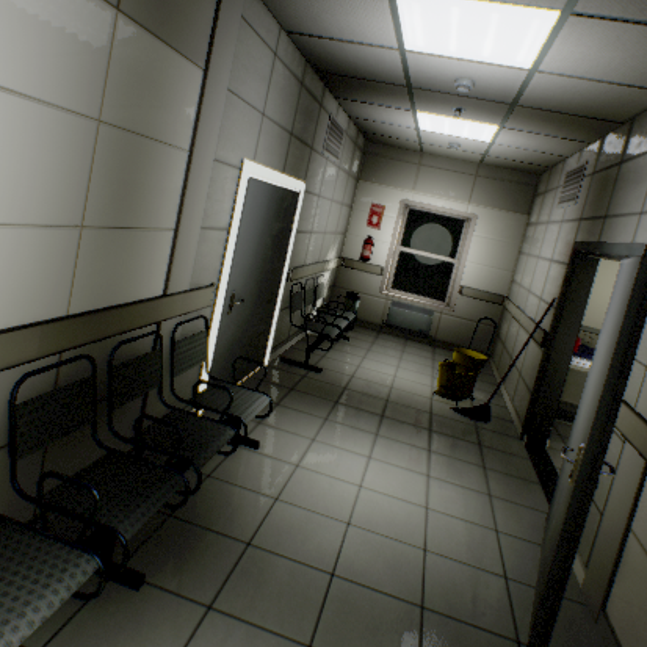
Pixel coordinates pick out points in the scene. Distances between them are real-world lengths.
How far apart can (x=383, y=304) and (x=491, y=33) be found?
6.26m

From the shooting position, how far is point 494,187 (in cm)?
836

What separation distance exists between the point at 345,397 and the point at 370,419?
1.73 feet

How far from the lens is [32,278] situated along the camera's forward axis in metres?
2.16

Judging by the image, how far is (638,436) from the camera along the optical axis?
287 cm

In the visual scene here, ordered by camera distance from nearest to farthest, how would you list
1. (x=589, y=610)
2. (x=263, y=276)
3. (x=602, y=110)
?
(x=589, y=610) → (x=602, y=110) → (x=263, y=276)

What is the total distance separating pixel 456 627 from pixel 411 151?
7.46 meters

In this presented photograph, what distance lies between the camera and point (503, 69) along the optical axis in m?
3.66

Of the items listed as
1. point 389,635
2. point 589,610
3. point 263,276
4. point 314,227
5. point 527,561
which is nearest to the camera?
point 389,635

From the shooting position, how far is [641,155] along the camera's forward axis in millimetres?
3800

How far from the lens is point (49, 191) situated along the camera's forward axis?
210 centimetres

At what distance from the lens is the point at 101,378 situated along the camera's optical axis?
2888 mm

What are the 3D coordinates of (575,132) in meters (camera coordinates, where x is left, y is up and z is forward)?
(-2.63, 2.00, 4.98)

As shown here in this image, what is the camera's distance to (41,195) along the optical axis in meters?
2.07

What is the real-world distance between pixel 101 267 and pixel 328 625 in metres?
2.10

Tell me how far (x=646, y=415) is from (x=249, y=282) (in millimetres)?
3280

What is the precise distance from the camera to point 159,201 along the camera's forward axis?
291 centimetres

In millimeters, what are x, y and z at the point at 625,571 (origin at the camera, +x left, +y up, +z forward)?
(-1626, -1306, 2824)

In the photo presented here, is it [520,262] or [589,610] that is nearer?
[589,610]

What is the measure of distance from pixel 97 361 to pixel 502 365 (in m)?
6.28

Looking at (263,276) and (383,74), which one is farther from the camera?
(263,276)

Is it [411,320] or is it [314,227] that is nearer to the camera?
[314,227]

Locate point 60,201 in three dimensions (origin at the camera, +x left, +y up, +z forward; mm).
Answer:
(1155, 548, 2177)
